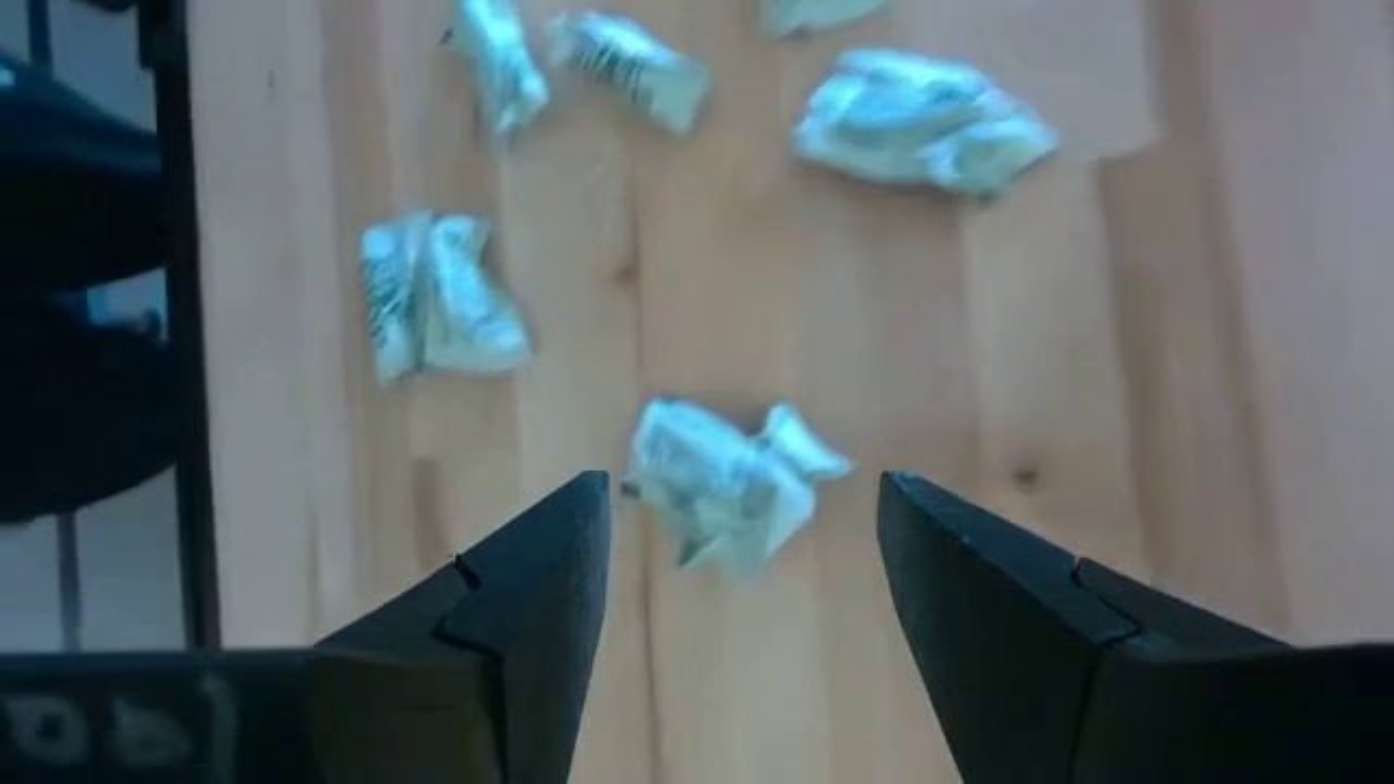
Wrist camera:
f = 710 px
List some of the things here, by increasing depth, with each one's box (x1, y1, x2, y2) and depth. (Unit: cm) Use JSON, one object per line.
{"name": "crumpled paper wrapper", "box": [793, 50, 1059, 198], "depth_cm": 17.3}
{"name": "crumpled paper wrapper", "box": [623, 399, 854, 577], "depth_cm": 18.2}
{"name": "crumpled paper wrapper", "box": [549, 11, 712, 135], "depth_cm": 19.0}
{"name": "crumpled paper wrapper", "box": [447, 0, 549, 139], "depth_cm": 21.1}
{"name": "crumpled paper wrapper", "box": [362, 211, 531, 385], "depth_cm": 21.6}

